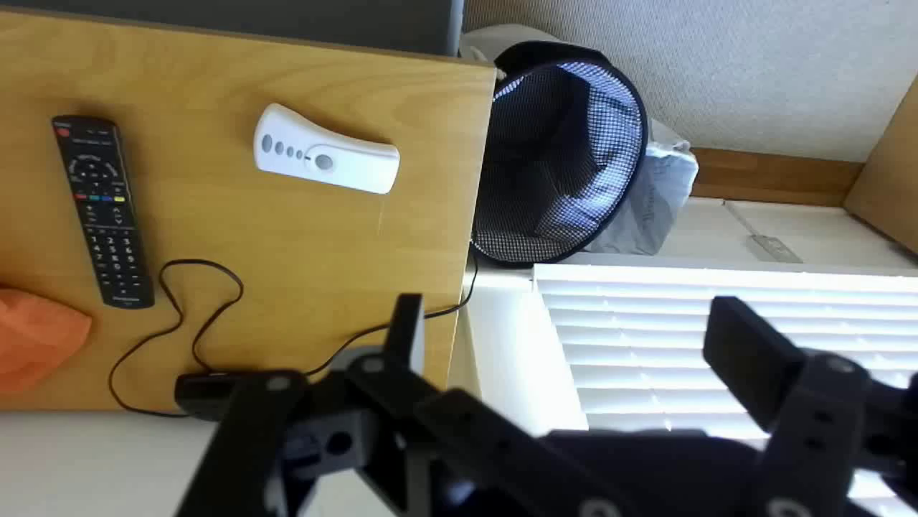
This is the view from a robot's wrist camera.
Side to side, the width of the black TV remote at pixel [102, 212] is about 54 millimetres.
In this image, the depth of the black TV remote at pixel [102, 212] is roughly 500 millimetres.
Seen from the camera, the white remote control at pixel [326, 149] lies at a depth of 477 millimetres.
